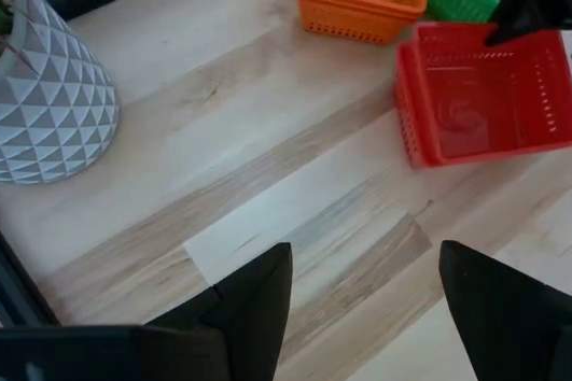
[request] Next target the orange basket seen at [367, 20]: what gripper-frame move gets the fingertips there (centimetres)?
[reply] Shift 2 cm right, 10 cm up and 25 cm forward.
